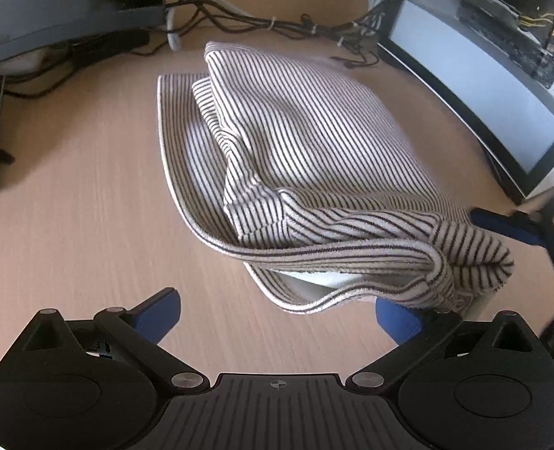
Prompt: How far does the spot at pixel (x=490, y=103) lie from the point of view of this shot (cm)? Digits only.
Response: 29.3

Prompt: Compute the norm of the vector from the spot at pixel (x=266, y=382) to the spot at pixel (x=423, y=52). Give it in cm. Digits only.
Response: 47.5

Prompt: The spot at pixel (x=266, y=382) is how far from the camera (cm)? Digits only.
Response: 6.2

